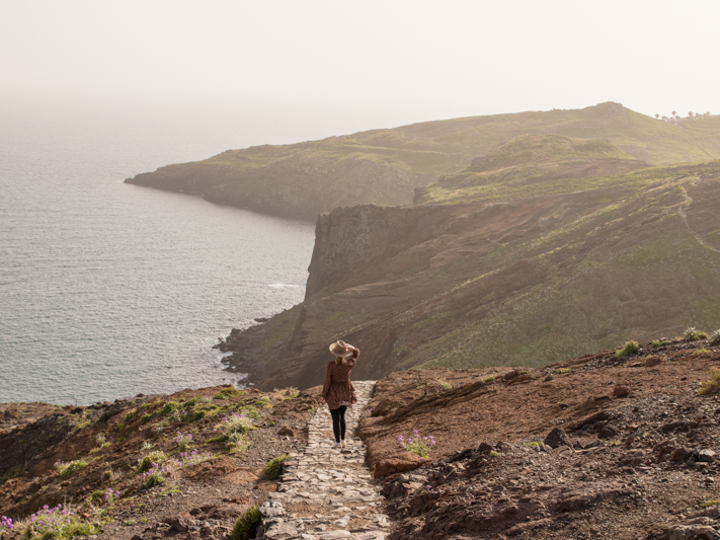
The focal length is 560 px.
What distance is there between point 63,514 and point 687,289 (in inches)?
1710

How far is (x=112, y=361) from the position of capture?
232 ft

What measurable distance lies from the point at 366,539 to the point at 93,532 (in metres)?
7.27

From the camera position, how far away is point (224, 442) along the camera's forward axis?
67.0ft

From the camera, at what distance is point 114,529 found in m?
13.5

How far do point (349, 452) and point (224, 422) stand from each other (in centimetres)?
775

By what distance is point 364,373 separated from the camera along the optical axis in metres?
51.9

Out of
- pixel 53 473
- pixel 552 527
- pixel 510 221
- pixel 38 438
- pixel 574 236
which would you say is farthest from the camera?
pixel 510 221

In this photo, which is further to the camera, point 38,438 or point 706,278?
point 706,278

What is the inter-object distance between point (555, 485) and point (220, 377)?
63156mm

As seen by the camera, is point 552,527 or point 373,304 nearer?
point 552,527

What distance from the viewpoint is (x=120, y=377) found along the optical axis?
67.4 metres

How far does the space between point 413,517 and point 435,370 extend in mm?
20642

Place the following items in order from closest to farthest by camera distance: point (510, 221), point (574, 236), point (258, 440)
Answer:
1. point (258, 440)
2. point (574, 236)
3. point (510, 221)

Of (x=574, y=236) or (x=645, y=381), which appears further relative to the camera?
(x=574, y=236)

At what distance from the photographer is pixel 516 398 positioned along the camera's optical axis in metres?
20.3

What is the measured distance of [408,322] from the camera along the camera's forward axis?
5367cm

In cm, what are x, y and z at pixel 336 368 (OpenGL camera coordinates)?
(-70, -294, -1677)

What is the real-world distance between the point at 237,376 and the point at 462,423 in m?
54.8

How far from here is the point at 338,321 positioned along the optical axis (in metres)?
63.6

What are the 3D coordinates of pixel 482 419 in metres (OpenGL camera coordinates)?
(4.06, -4.98, -18.78)

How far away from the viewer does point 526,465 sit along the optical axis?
39.9 feet

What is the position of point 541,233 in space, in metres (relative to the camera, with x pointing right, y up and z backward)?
(20.92, 4.20, -65.64)
